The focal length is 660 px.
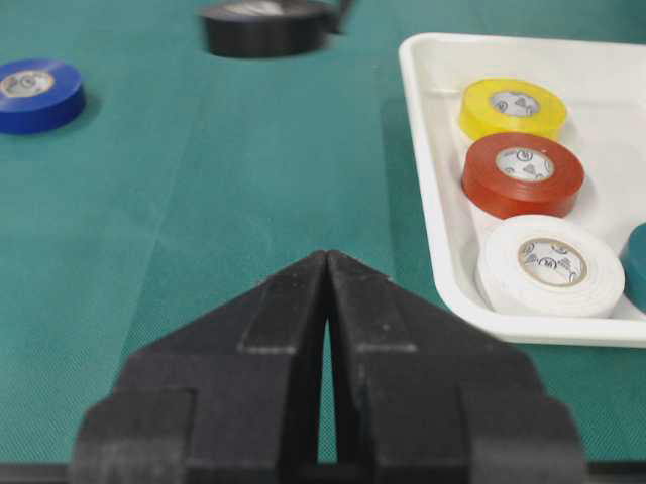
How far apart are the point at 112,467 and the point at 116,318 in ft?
0.924

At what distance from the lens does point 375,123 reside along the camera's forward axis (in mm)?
488

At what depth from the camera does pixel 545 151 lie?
43.2 cm

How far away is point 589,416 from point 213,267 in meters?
0.210

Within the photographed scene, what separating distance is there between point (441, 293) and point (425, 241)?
0.091 metres

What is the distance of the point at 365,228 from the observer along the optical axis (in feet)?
1.319

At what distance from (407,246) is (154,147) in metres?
0.189

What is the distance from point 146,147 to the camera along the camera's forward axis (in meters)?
0.451

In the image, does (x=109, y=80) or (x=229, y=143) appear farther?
(x=109, y=80)

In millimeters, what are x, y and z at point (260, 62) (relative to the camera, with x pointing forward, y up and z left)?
(546, 158, 49)

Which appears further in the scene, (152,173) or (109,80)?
(109,80)

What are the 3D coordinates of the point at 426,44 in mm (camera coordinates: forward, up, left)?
(504, 159, -82)

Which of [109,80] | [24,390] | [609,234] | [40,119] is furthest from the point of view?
[109,80]

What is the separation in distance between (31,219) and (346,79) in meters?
0.269

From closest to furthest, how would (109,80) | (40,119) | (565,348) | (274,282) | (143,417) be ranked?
(143,417)
(274,282)
(565,348)
(40,119)
(109,80)

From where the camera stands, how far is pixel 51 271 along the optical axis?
362 millimetres

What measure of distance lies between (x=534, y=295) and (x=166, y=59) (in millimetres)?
363

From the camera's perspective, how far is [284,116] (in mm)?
489

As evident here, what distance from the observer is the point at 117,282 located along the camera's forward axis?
1.177 feet

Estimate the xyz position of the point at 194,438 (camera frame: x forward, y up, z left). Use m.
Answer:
(0.077, -0.022, 0.015)

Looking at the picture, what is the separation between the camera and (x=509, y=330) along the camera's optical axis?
0.975 feet

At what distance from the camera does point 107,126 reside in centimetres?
46.7

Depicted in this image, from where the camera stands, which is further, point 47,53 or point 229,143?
point 47,53
